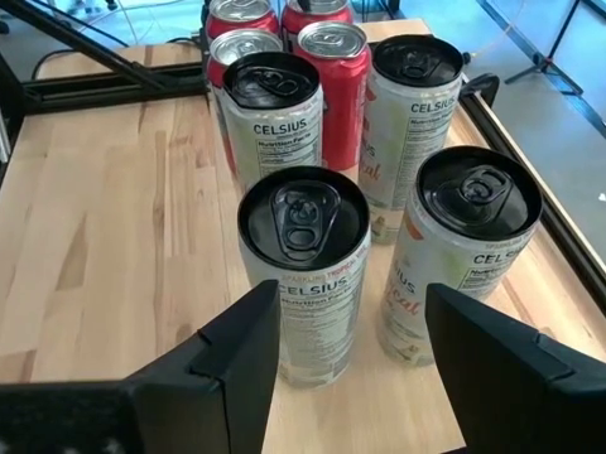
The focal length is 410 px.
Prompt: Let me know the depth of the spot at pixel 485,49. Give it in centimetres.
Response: about 235.5 cm

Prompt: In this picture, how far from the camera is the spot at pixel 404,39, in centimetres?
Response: about 24.9 cm

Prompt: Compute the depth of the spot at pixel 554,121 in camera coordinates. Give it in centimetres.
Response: about 194.3 cm

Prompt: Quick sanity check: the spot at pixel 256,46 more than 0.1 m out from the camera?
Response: yes

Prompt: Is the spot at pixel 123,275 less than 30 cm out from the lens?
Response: no

